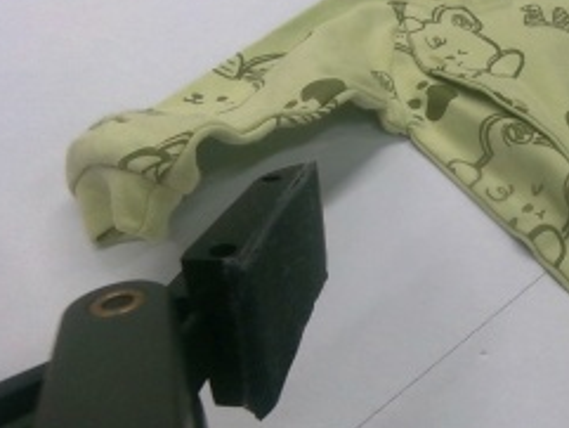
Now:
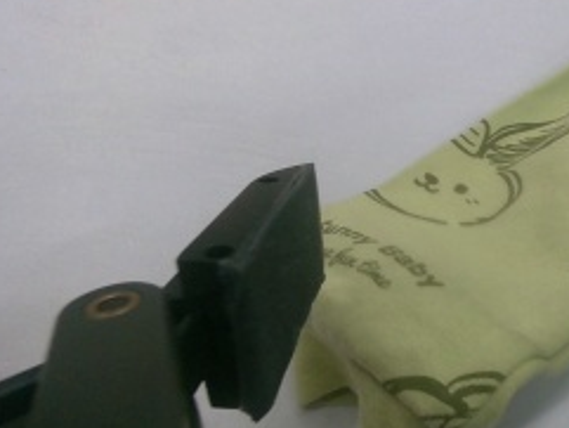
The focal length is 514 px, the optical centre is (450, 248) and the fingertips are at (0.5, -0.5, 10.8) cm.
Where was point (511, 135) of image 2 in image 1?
[263, 62]
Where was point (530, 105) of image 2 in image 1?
[276, 39]
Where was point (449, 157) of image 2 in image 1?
[212, 81]
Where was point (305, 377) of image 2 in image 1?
[92, 215]
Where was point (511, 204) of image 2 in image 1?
[258, 97]
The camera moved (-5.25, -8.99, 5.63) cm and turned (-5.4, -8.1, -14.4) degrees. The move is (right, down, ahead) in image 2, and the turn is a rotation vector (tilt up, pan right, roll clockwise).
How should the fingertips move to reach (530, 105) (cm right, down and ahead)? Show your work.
Match in image 1: (276, 39)
Lens distortion: small
Corrected for the turn = (276, 39) rotated by (5.4, 8.1, 14.4) degrees = (410, -41)
Disparity in y = -41 - 105 = -146 px
Pixels from centre = -41 - 248 = -289 px
Depth = (focal length * move down - pixels from centre * move ahead) / disparity = (514 * (-8.99) - (-289) * 5.63) / (-146) = (-4620.86 - (-1627.07)) / (-146) = -2993.79 / (-146) = 20.5 cm
Right of the camera = (x - centre x) * depth / focal length = (530 - 450) * 20.5 / 514 = 3.2 cm
Down from the camera = (y - centre y) * depth / focal length = (105 - 248) * 20.5 / 514 = -5.7 cm
From the fingertips = (right, down, depth) - fingertips = (3.2, -5.7, 20.5) - (0.5, -0.5, 10.8) = (2.7, -5.2, 9.7) cm
Between the fingers? no
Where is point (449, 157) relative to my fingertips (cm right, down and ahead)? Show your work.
Match in image 1: (212, 81)
Lens distortion: small
Corrected for the turn = (212, 81) rotated by (5.4, 8.1, 14.4) degrees = (341, -10)
Disparity in y = -10 - 157 = -167 px
Pixels from centre = -10 - 248 = -258 px
Depth = (focal length * move down - pixels from centre * move ahead) / disparity = (514 * (-8.99) - (-258) * 5.63) / (-167) = (-4620.86 - (-1452.54)) / (-167) = -3168.32 / (-167) = 19.0 cm
Right of the camera = (x - centre x) * depth / focal length = (449 - 450) * 19.0 / 514 = 0.0 cm
Down from the camera = (y - centre y) * depth / focal length = (157 - 248) * 19.0 / 514 = -3.4 cm
From the fingertips = (right, down, depth) - fingertips = (0.0, -3.4, 19.0) - (0.5, -0.5, 10.8) = (-0.5, -2.9, 8.2) cm
Between the fingers? no
